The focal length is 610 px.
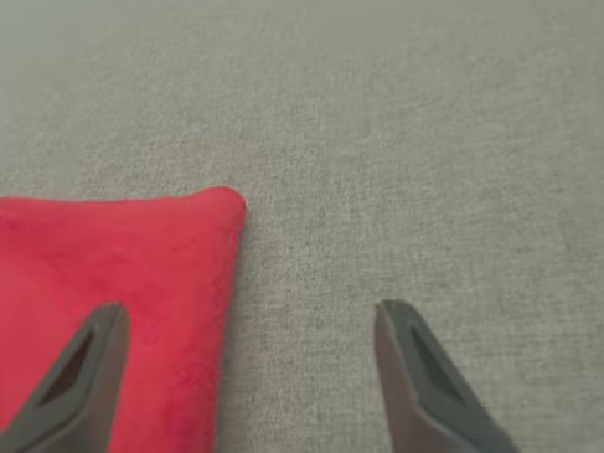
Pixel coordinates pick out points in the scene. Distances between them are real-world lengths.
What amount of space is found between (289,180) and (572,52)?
109 millimetres

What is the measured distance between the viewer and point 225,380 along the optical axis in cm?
15.7

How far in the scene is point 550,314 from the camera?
151 millimetres

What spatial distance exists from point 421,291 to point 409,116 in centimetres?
7.6

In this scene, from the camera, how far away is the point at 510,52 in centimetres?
22.8

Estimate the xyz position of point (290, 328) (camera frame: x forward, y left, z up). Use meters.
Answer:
(0.162, 0.003, -0.027)

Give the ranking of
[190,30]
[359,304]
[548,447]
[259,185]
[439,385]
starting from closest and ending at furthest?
[439,385]
[548,447]
[359,304]
[259,185]
[190,30]

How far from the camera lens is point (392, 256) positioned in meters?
0.171

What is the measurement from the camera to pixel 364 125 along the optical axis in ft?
0.707

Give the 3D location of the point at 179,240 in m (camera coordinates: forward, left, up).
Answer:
(0.174, 0.035, -0.004)

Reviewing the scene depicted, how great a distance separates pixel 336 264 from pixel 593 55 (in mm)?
120

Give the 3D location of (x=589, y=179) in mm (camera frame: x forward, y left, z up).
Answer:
(177, -79, 13)

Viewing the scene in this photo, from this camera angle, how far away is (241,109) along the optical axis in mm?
242

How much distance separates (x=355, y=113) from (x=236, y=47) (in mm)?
90

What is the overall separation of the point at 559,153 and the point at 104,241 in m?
0.136

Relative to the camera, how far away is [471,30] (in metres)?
0.246

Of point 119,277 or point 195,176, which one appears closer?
point 119,277

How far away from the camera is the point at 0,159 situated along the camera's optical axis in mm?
274

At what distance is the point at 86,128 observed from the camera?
0.269 m

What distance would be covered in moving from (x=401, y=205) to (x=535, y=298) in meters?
0.047

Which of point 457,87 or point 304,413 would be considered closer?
point 304,413

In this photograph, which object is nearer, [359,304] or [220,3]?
[359,304]

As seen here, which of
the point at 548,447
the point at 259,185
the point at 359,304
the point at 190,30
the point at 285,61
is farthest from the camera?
the point at 190,30
